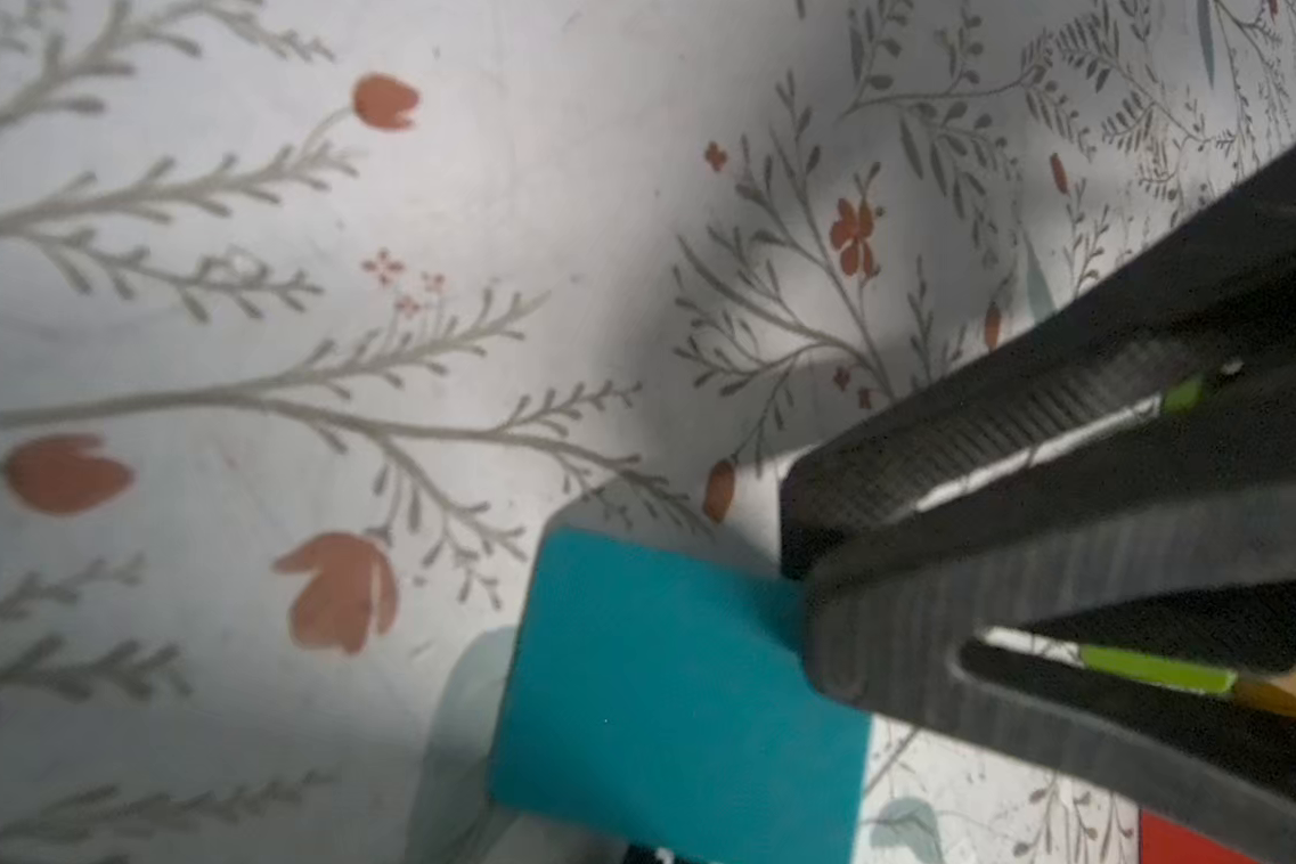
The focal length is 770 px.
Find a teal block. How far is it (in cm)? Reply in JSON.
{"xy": [671, 736], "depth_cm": 8.7}
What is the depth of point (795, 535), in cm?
9.4
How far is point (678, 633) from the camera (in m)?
0.09
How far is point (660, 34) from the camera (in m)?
0.10
